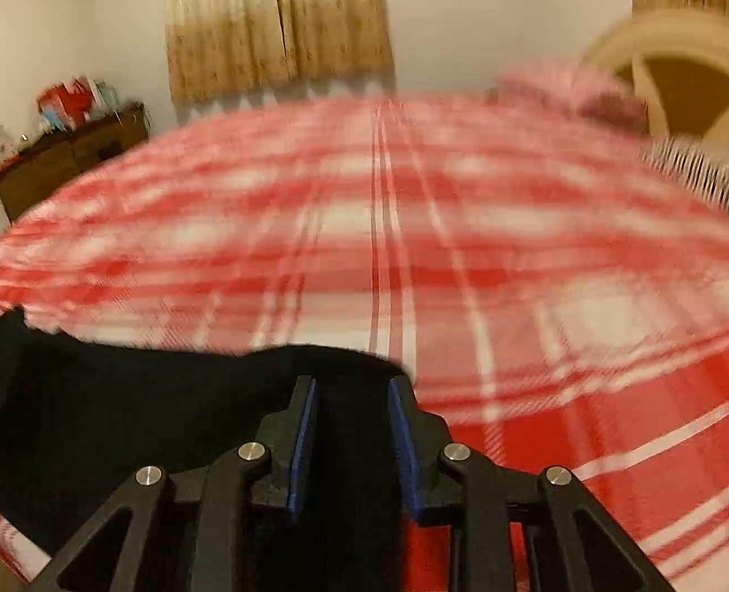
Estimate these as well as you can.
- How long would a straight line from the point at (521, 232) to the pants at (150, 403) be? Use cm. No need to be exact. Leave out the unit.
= 28
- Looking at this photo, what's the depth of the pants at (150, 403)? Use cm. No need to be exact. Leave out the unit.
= 14
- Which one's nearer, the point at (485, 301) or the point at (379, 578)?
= point at (379, 578)
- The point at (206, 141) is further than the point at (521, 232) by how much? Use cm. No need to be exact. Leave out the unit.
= 42
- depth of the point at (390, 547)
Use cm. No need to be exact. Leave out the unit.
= 9
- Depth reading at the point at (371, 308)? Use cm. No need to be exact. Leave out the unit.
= 19
